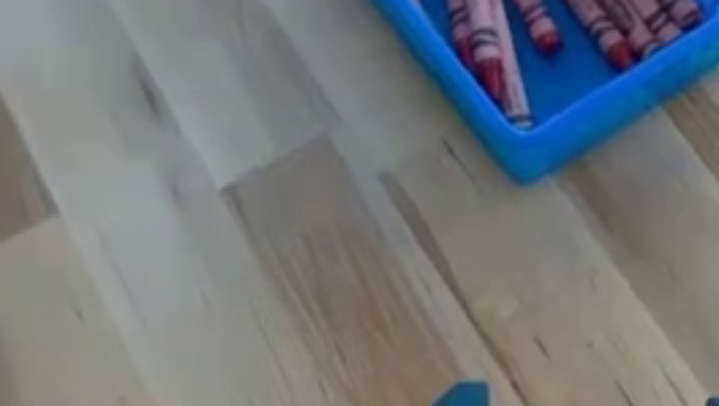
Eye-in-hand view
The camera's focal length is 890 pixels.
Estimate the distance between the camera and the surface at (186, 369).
Around 26.6 cm

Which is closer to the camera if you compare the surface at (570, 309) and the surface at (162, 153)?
The surface at (570, 309)

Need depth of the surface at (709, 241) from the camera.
Around 25.7 cm

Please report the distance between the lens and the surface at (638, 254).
Around 25.9 cm

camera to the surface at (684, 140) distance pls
Around 27.2 cm

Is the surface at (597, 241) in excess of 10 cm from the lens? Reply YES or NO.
YES

